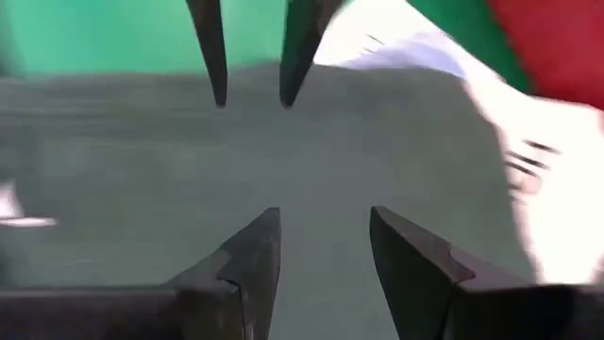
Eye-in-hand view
### depth of the point at (384,253)
Use centimeters. Use a full sentence.
The depth at the point at (384,253) is 9.7 cm.

### Estimate the camera's range to the point at (268,35). Use centimeters. Use a full sentence.
The picture puts the point at (268,35) at a depth of 32.2 cm.

### Is the point at (458,266) nearer the camera than the point at (586,43) is? Answer yes or no.
yes

### Can you see whether the point at (430,325) or the point at (249,91) is farther from the camera? Use a full sentence.
Checking the point at (430,325) against the point at (249,91), the farther from the camera turns out to be the point at (249,91).

### Given 3.7 cm, is the point at (264,261) nearer the camera than that? Answer yes or no.
no

